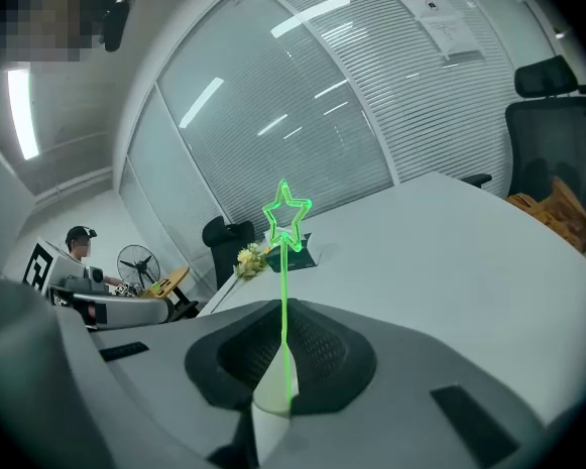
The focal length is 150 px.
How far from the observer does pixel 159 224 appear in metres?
1.491

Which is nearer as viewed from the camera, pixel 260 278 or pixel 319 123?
pixel 260 278

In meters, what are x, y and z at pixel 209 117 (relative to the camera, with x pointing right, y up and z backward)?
(-0.525, 0.741, -0.731)

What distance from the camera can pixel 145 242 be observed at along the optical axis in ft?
6.444

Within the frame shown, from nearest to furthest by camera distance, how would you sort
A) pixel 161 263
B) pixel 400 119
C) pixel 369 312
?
pixel 369 312, pixel 400 119, pixel 161 263

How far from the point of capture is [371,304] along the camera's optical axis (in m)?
0.252

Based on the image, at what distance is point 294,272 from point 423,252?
34.3 cm

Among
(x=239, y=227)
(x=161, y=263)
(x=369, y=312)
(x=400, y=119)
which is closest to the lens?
(x=369, y=312)

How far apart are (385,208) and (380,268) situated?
0.310 metres

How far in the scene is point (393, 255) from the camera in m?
0.318

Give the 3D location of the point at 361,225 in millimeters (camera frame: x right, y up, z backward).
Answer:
(238, 30, -506)

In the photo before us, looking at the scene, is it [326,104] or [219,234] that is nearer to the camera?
[326,104]

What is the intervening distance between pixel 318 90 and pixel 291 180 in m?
0.475

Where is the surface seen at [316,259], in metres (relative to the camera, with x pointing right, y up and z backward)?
(0.068, -0.074, -0.444)

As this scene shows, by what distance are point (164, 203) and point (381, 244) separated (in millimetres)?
1823

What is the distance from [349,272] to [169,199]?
5.379ft

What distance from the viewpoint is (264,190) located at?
883 mm

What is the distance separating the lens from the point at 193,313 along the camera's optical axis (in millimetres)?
911

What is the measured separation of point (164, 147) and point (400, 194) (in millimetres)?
1680

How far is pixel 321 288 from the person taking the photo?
1.155 ft

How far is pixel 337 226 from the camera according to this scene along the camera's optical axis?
590 mm

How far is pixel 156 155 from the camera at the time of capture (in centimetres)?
100.1

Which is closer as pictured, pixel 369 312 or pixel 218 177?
pixel 369 312
